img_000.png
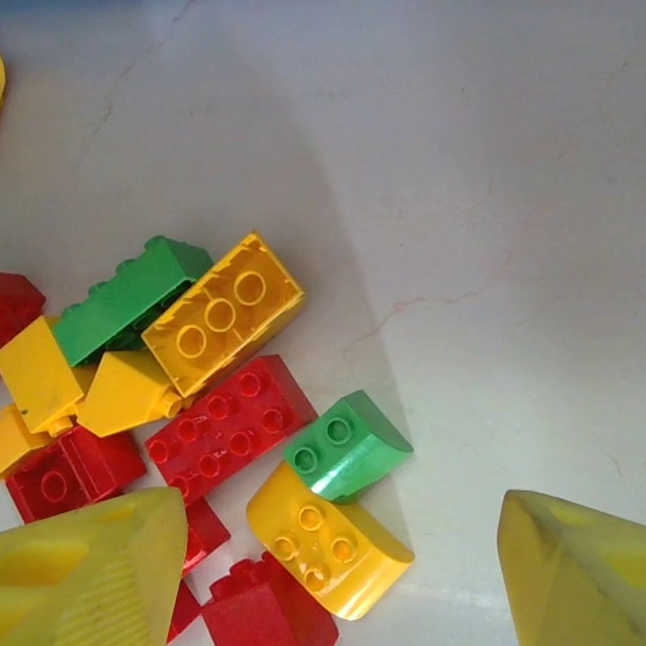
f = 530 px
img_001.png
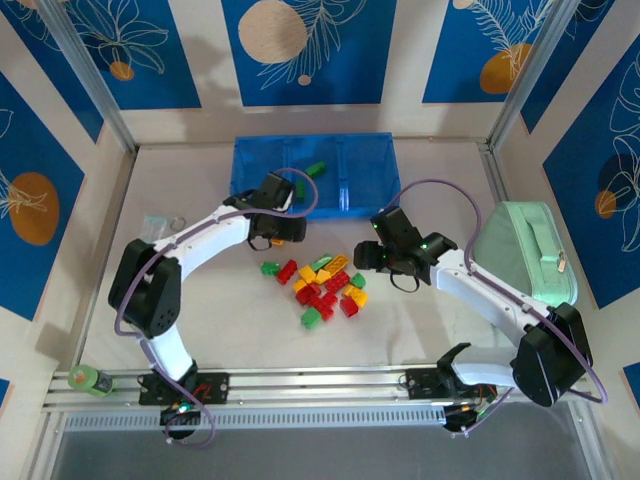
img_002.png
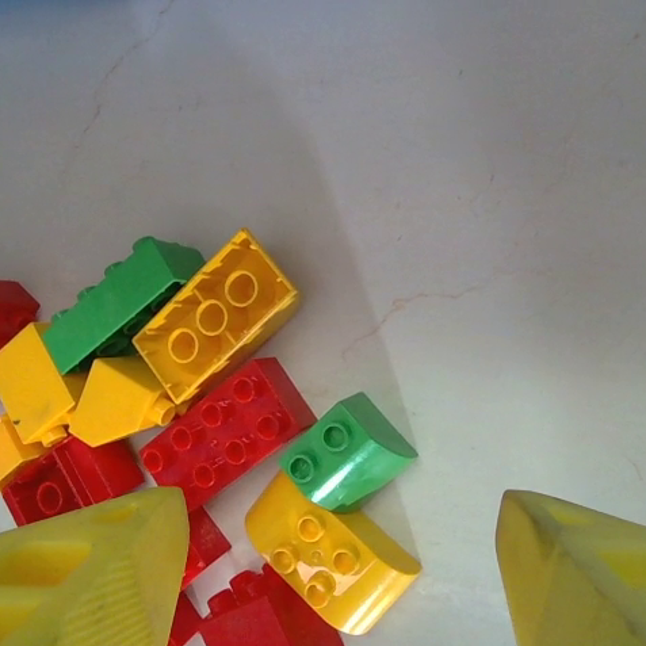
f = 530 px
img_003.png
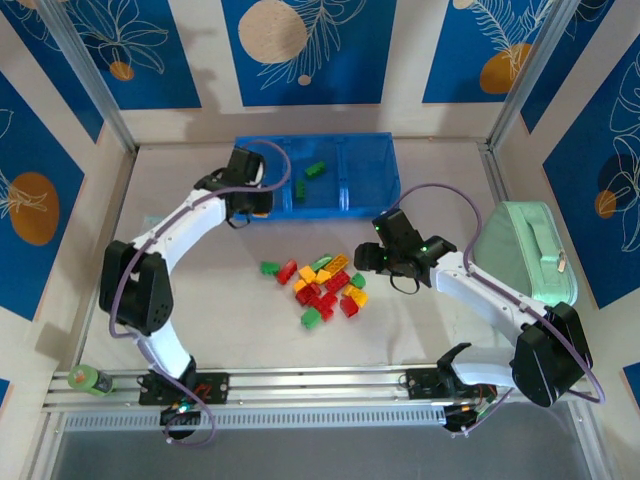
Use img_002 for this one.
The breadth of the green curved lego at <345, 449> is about 4 cm.
